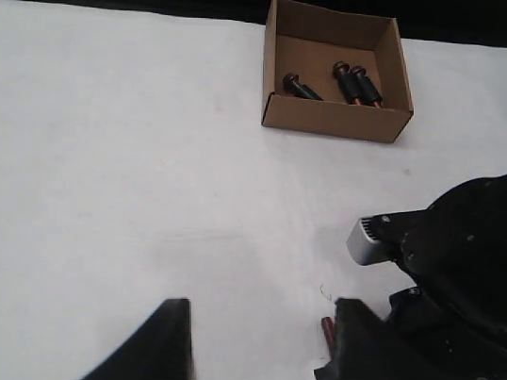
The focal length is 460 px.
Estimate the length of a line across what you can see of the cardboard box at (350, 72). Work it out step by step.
Physical size ≈ 15.7 cm
Edge pixels: (264, 61), (407, 80)
Size in the image = sqrt((407 - 264)^2 + (80 - 61)^2) = 144 px
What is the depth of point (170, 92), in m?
0.507
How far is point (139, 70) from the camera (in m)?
0.516
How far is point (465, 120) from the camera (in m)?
0.569
